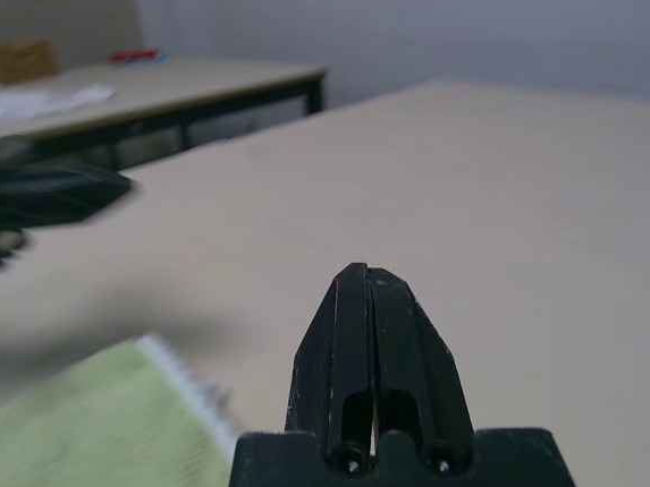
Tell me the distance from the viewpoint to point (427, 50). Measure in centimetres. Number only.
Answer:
109.2
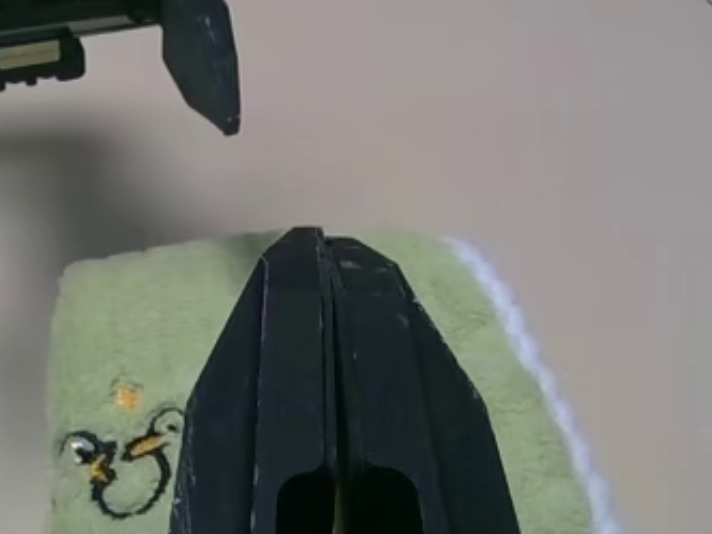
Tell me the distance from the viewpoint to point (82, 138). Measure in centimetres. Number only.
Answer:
36.2
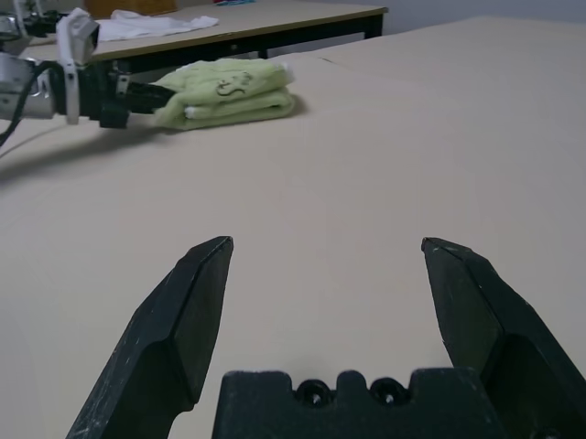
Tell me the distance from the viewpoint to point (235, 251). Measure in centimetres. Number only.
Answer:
23.4
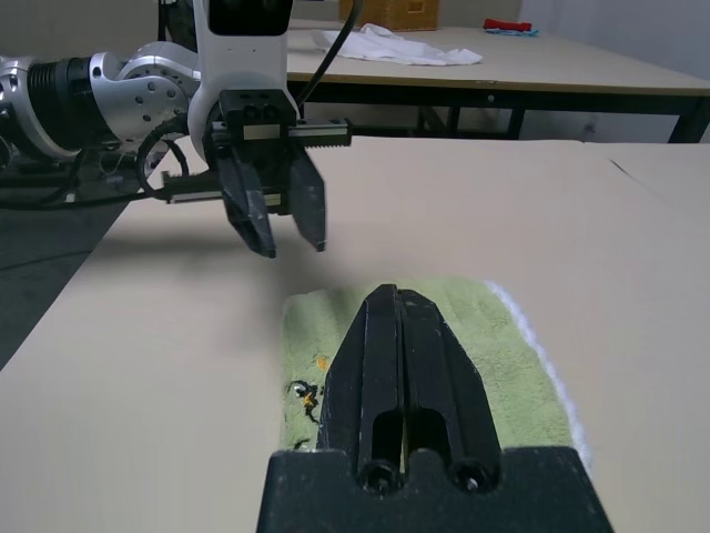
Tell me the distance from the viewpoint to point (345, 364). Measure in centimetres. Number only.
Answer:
9.3
